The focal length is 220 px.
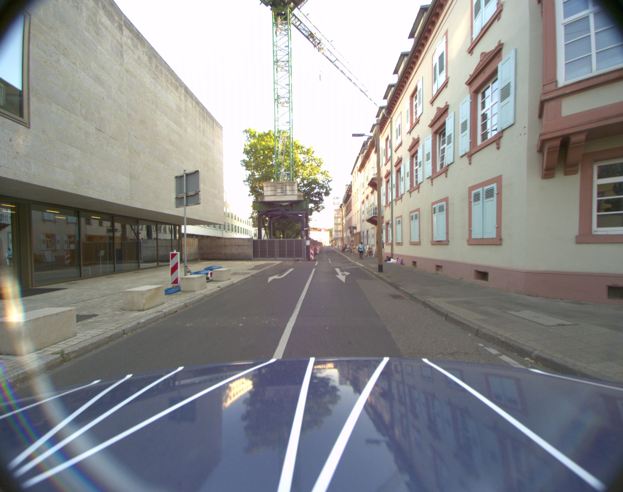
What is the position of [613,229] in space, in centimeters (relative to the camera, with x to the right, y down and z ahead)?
(644, -41, 469)

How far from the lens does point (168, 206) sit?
10.9 meters

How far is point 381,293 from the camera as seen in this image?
24.1 ft

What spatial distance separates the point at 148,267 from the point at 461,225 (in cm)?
1918

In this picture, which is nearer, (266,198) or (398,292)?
(398,292)

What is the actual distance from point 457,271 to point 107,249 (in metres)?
25.7

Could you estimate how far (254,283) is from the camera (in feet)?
30.8

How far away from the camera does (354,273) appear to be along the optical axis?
12.3m

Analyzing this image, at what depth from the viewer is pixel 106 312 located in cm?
532

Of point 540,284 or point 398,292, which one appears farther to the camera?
point 398,292

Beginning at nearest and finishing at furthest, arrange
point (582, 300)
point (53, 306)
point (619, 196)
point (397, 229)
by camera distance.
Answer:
point (582, 300) < point (53, 306) < point (619, 196) < point (397, 229)

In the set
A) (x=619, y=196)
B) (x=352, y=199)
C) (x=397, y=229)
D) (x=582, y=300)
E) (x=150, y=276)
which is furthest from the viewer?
(x=352, y=199)

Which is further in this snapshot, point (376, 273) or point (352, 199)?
point (352, 199)

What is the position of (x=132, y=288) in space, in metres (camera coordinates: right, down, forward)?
(-6.65, 1.48, 8.08)

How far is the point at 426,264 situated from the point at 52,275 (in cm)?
2041

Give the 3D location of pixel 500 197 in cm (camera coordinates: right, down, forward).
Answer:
(535, -146, 622)

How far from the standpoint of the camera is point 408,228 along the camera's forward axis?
520 inches

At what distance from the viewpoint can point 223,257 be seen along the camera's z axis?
66.2ft

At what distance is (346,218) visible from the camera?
1977 inches

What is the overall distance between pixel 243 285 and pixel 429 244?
8875 millimetres

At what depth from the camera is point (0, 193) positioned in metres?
5.74

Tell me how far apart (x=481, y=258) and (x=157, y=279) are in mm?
12971

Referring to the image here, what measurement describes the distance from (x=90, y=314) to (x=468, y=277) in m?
11.0
